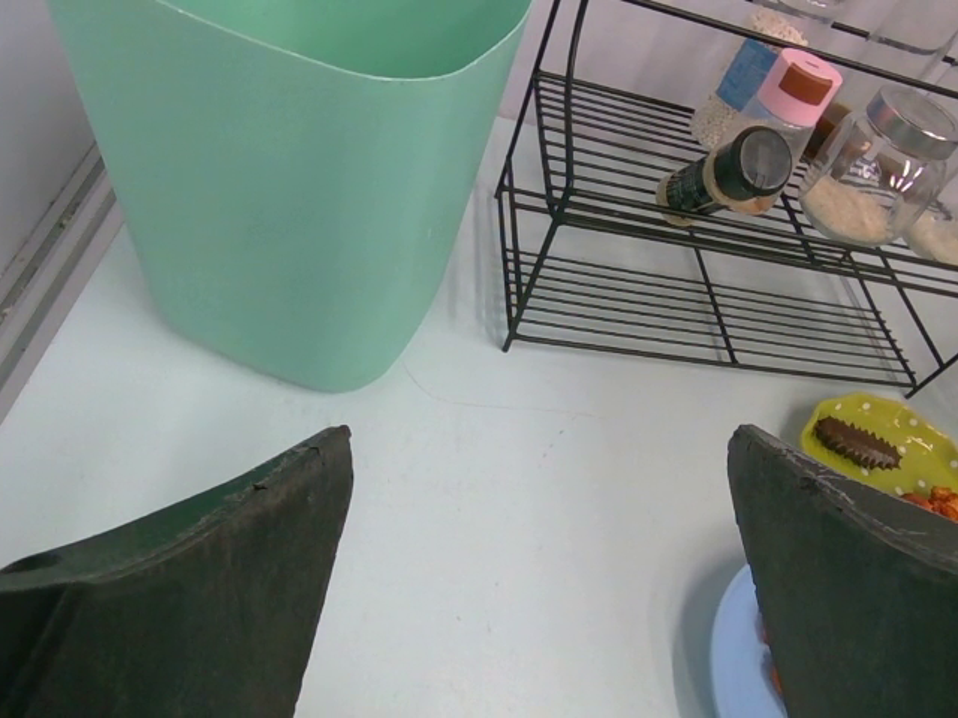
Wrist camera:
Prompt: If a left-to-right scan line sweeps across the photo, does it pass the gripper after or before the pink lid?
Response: before

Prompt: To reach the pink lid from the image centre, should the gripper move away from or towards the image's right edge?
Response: towards

